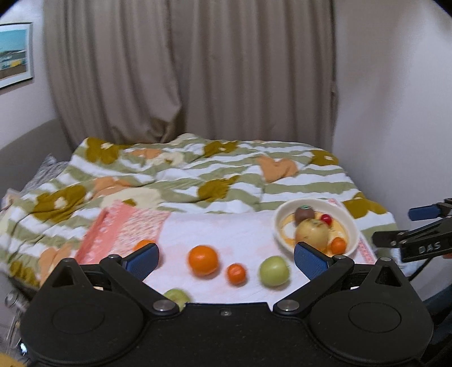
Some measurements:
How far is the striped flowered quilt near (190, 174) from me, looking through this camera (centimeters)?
105.1cm.
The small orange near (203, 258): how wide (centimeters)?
5.3cm.
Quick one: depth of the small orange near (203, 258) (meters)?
0.359m.
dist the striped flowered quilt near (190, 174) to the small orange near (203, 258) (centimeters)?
74.1cm.
